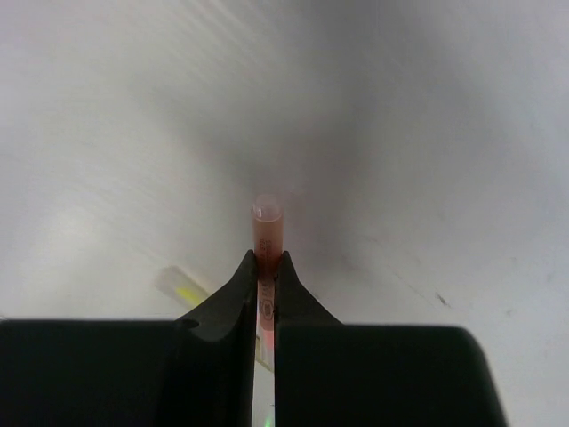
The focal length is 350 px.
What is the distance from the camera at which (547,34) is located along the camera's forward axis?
0.288 ft

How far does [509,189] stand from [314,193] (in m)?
0.069

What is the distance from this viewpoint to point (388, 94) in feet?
0.348

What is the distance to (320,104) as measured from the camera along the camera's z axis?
0.112 meters

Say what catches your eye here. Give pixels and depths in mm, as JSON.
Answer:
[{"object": "thin pink pen", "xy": [268, 233], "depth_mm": 125}]

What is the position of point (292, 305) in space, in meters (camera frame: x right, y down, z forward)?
(0.002, 0.022, 0.088)

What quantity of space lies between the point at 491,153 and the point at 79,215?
185 millimetres

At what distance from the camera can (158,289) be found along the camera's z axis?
0.211 meters

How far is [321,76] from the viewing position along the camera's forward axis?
106mm

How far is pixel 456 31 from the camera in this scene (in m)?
0.091

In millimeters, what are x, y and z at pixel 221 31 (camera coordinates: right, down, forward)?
(-19, -56, 103)

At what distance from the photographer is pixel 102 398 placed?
0.096 feet

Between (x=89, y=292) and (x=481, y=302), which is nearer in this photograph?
(x=481, y=302)

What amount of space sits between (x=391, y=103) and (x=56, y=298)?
261mm

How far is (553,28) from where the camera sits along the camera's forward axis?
0.285 ft

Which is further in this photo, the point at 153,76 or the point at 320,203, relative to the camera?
the point at 320,203

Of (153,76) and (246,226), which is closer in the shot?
(153,76)

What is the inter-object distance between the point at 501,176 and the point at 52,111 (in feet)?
0.552
